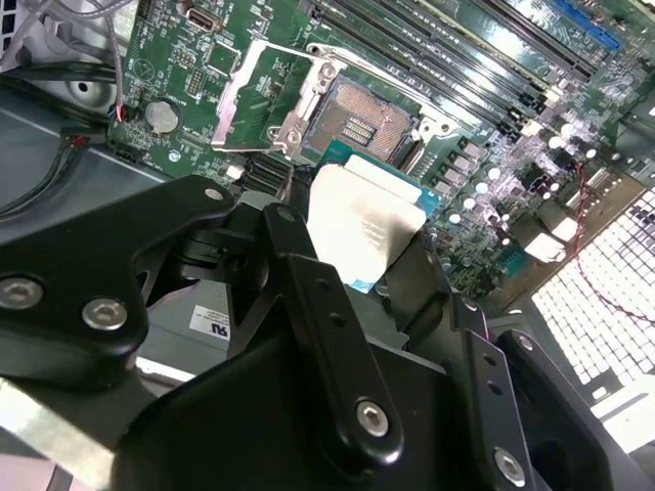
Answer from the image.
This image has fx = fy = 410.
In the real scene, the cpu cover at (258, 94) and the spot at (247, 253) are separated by 16.9cm, point to point.
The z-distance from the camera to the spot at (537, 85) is 23.9cm.
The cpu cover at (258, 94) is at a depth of 24.8cm.
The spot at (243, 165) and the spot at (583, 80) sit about 21.3cm from each other.
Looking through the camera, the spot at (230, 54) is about 23.5cm away.
